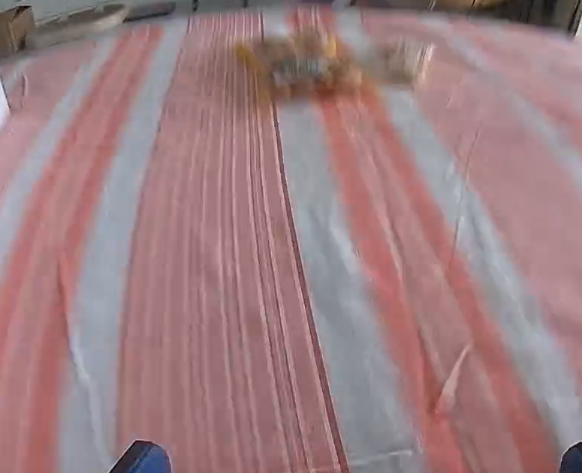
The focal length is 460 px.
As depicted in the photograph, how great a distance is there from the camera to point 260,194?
0.859 feet

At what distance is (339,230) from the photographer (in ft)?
0.783

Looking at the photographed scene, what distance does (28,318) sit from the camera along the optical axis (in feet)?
0.672

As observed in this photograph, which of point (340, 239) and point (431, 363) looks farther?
point (340, 239)

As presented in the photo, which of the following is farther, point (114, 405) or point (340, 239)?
point (340, 239)

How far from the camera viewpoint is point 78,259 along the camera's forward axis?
233 mm

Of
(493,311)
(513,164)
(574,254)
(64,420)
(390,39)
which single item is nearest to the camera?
(64,420)

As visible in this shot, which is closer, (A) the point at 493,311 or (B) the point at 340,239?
(A) the point at 493,311

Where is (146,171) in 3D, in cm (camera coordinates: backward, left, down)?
(-28.6, 9.3, -4.3)

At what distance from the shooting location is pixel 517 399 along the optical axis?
0.165 metres

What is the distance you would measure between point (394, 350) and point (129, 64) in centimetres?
38.9

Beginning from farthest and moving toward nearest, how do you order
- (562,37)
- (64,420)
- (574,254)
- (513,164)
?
(562,37) > (513,164) > (574,254) > (64,420)

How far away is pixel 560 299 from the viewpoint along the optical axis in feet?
0.661

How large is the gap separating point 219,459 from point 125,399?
0.048 metres

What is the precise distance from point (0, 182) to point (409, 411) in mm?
315

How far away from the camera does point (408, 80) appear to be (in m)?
0.373

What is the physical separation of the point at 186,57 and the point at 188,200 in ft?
0.761

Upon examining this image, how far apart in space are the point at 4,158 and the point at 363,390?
0.328 m

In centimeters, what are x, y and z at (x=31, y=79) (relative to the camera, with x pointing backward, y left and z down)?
(-43.6, 29.2, -18.3)

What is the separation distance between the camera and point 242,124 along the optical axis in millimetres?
320

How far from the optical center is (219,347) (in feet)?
0.623

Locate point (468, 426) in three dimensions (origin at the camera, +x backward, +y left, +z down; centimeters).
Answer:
(-15.8, -6.8, 7.3)

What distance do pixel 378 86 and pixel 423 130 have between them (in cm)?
7.1
